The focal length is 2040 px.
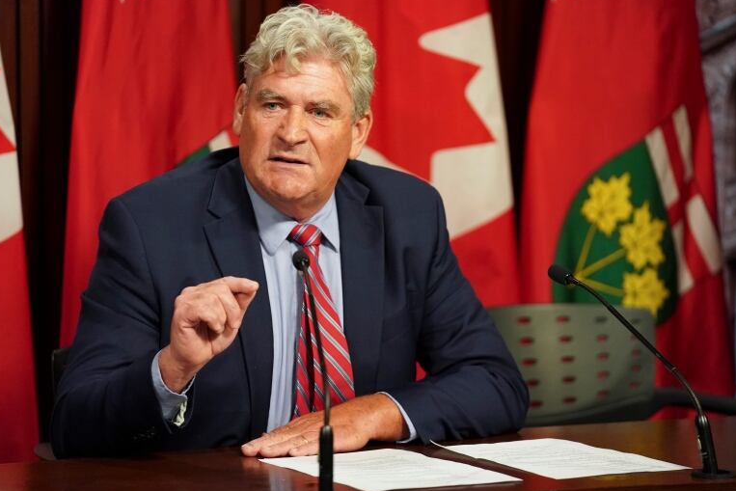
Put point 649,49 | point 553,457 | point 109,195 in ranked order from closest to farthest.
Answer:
point 553,457 < point 109,195 < point 649,49

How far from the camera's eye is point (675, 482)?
3063 millimetres

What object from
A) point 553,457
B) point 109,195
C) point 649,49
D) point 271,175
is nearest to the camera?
point 553,457

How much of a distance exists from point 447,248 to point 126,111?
39.8 inches

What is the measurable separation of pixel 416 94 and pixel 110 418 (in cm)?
268

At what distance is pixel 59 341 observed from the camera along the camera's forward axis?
5.84m

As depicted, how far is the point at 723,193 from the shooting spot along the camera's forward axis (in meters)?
7.50

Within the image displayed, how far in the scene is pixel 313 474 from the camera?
3164mm

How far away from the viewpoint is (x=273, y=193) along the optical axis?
4.56 meters

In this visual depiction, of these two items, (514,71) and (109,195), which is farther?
(514,71)

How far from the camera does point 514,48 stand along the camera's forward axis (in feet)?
23.3

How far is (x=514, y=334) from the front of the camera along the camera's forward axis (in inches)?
228

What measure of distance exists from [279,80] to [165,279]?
541 millimetres

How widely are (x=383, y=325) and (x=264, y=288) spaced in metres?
0.39

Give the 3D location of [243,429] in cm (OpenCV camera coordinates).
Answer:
(-26, 39, 433)

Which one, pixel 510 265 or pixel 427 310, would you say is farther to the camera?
pixel 510 265

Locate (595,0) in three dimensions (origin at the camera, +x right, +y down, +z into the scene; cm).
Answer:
(74, -79, 663)

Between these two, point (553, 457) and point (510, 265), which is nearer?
point (553, 457)

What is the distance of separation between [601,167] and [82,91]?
6.67 ft

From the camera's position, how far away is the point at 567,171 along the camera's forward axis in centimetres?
665

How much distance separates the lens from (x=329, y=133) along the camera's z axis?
15.3 feet

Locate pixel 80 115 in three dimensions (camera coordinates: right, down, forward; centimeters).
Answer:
(-76, -34, 539)

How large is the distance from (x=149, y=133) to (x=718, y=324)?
2.28 metres
